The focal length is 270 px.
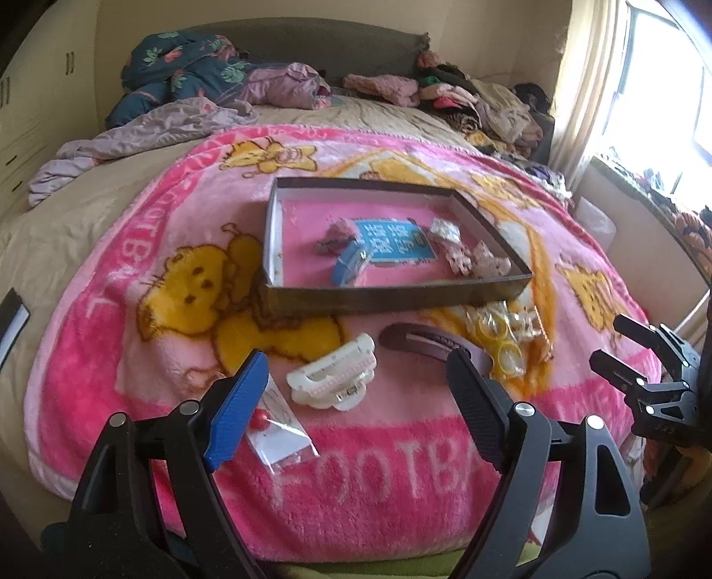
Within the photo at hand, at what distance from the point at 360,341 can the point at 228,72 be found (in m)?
1.30

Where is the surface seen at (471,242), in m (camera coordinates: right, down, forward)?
(0.174, -0.062, 0.382)

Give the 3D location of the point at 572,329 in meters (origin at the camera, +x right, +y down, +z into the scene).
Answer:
(0.302, 0.063, 0.289)

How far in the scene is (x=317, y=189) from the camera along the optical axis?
0.39 metres

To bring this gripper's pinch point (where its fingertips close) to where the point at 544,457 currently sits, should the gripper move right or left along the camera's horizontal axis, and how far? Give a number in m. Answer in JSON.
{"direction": "right", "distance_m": 0.050}

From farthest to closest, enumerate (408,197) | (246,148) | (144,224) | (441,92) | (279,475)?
(441,92) → (246,148) → (408,197) → (144,224) → (279,475)

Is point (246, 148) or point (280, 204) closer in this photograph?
point (280, 204)

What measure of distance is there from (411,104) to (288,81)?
85.5 cm

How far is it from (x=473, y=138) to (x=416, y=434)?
1780 millimetres

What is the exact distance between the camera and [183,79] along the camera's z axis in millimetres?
741

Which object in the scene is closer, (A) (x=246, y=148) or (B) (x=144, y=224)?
(B) (x=144, y=224)

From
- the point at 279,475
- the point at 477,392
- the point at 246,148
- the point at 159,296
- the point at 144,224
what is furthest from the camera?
the point at 246,148

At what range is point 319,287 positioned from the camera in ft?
0.71

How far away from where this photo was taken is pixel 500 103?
1.36 m

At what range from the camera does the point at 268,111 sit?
95.5 cm

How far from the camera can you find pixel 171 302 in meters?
0.22

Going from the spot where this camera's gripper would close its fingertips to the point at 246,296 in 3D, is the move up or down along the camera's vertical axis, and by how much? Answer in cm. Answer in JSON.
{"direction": "up", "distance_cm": 2.3}

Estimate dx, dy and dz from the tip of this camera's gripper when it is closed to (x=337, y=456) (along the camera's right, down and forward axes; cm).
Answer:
(-1.2, 9.1, 4.2)

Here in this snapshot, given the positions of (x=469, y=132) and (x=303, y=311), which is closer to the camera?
(x=303, y=311)

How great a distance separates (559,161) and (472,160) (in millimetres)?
1283

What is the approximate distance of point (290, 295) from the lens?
0.22m

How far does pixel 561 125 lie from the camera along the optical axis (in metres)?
1.25

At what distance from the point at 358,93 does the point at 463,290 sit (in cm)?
174.7

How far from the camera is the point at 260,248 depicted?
302 mm

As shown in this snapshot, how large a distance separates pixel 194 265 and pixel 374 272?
20.2 cm

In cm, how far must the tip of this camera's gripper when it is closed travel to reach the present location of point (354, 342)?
8.6

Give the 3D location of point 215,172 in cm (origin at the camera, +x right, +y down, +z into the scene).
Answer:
(-26.2, -21.0, 43.8)
